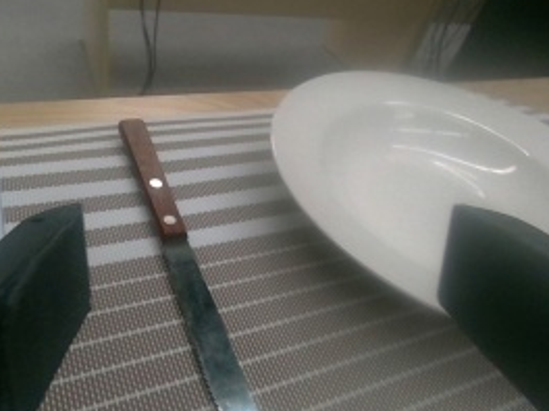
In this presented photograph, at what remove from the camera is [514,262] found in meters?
0.087

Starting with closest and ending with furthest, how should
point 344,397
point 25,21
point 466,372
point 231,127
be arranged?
point 344,397 → point 466,372 → point 231,127 → point 25,21

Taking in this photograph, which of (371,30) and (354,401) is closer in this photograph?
(354,401)

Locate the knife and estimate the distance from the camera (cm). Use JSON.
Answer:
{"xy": [188, 275], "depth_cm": 20.1}

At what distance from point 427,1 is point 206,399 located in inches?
75.01

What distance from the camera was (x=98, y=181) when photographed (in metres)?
0.234

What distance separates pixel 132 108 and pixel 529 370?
30.4 centimetres

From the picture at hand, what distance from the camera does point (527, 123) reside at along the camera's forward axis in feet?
1.068

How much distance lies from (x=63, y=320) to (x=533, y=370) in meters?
0.084

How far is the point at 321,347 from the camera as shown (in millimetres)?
194

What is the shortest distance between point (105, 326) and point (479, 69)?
1.456m

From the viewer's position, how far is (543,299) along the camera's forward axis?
8.1 centimetres

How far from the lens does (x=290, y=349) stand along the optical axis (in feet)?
0.621

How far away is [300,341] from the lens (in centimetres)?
19.3

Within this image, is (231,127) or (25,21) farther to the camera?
(25,21)

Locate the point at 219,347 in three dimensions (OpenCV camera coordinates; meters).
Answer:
(-0.023, 0.058, 0.180)

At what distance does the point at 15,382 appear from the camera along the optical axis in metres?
0.062

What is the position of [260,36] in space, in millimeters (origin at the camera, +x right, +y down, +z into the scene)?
(-75, -825, 2237)
